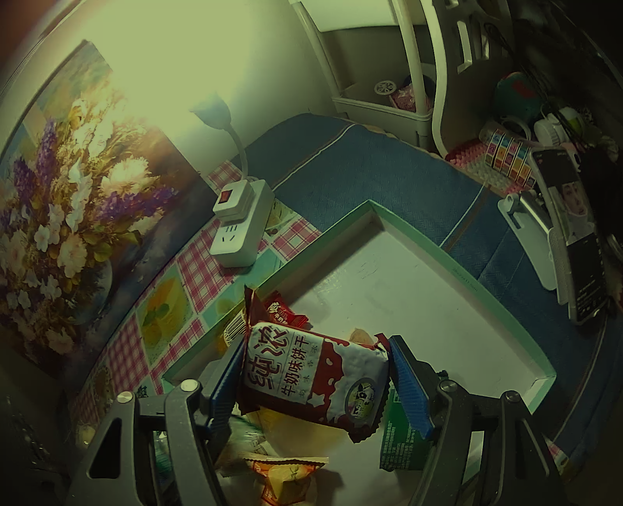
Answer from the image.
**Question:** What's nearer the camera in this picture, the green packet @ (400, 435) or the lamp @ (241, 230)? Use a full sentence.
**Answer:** In this photo, of the green packet @ (400, 435) and the lamp @ (241, 230), the one closer to the camera is the green packet.

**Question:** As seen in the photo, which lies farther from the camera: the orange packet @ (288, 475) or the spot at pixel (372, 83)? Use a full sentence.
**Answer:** Between the orange packet @ (288, 475) and the spot at pixel (372, 83), the object deeper in the scene is the spot at pixel (372, 83).

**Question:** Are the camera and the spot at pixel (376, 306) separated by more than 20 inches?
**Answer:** no

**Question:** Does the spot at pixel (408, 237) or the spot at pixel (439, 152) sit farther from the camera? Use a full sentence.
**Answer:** From the camera's viewpoint, the farther of the spot at pixel (408, 237) and the spot at pixel (439, 152) is the spot at pixel (439, 152).

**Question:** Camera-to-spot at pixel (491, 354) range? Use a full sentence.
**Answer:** The spot at pixel (491, 354) sits 5.7 inches from the camera.

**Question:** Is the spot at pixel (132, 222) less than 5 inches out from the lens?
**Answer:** no

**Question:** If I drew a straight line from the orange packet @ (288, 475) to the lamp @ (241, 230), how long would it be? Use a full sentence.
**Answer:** The vector from the orange packet @ (288, 475) to the lamp @ (241, 230) has a length of 9.4 inches.

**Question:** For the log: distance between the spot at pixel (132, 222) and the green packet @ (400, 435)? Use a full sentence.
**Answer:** The direct distance between the spot at pixel (132, 222) and the green packet @ (400, 435) works out to 15.7 inches.

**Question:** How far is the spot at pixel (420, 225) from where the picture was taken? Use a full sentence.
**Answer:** The scene depth at the spot at pixel (420, 225) is 8.6 inches.

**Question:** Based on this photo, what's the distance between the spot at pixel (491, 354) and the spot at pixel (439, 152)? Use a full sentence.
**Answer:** The distance separating the spot at pixel (491, 354) and the spot at pixel (439, 152) is roughly 10.0 inches.

